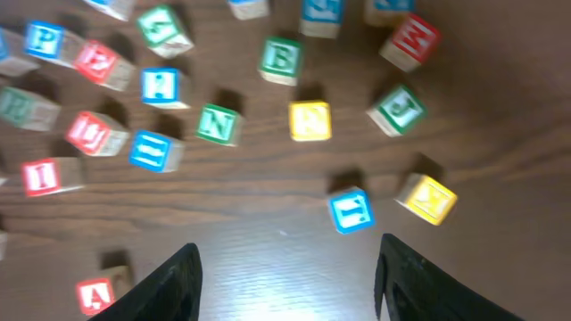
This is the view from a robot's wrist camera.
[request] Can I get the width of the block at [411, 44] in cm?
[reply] 3.3
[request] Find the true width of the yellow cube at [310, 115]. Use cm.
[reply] 3.3
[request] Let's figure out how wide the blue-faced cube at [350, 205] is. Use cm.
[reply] 3.3
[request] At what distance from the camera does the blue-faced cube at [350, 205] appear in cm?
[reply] 23.8
